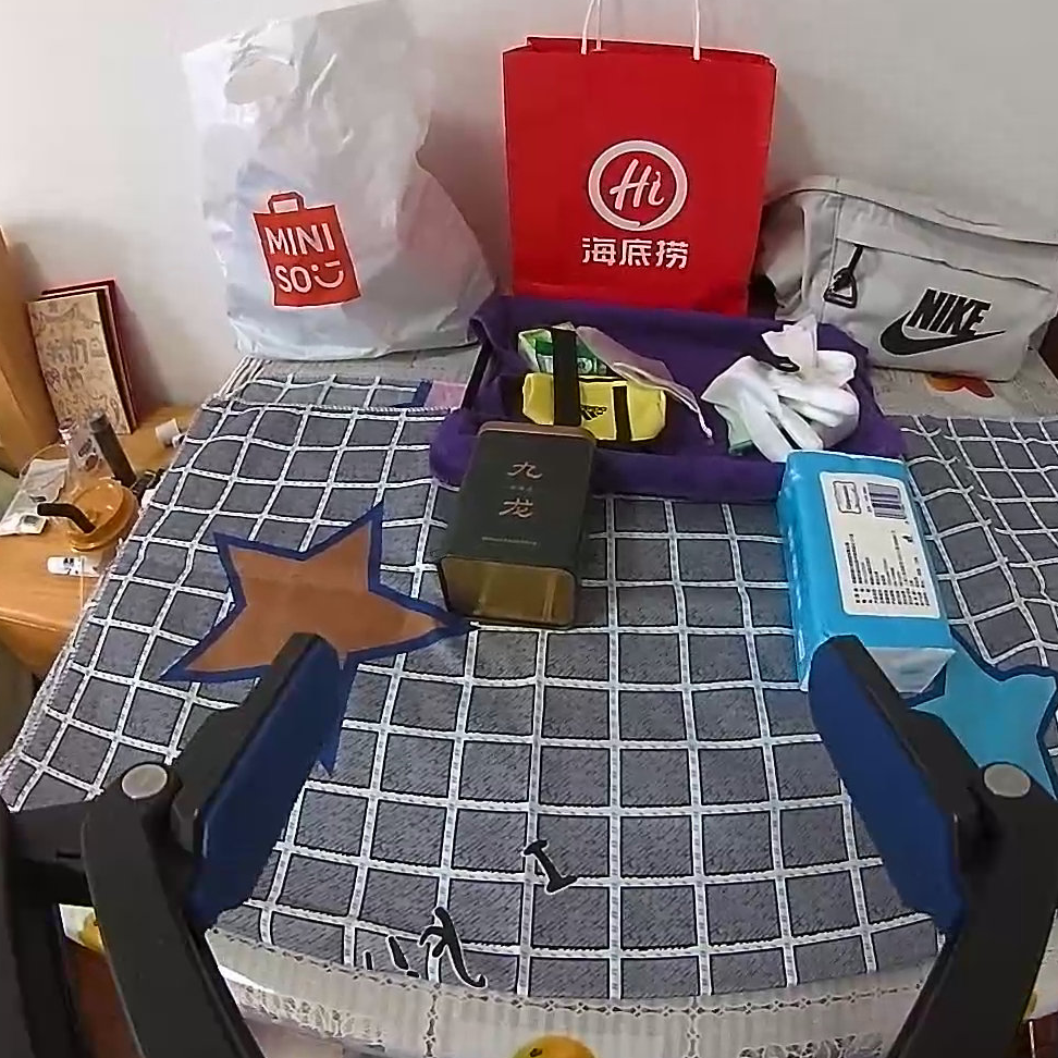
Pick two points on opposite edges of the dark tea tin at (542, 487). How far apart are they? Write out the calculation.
True size ~ 7.9 cm
Opposite edges: (465, 476), (591, 494)
Size in the image = sqrt((591 - 465)**2 + (494 - 476)**2) = 127 px
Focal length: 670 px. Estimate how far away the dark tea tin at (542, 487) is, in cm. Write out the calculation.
Distance = focal length * true size / size in the image = 670 * 7.9 / 127 = 41.7 cm
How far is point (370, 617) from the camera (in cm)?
40.2
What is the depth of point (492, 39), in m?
0.553
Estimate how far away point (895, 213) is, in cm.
55.1
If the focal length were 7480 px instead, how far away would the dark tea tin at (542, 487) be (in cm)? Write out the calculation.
Distance = focal length * true size / size in the image = 7480 * 7.9 / 127 = 465.3 cm
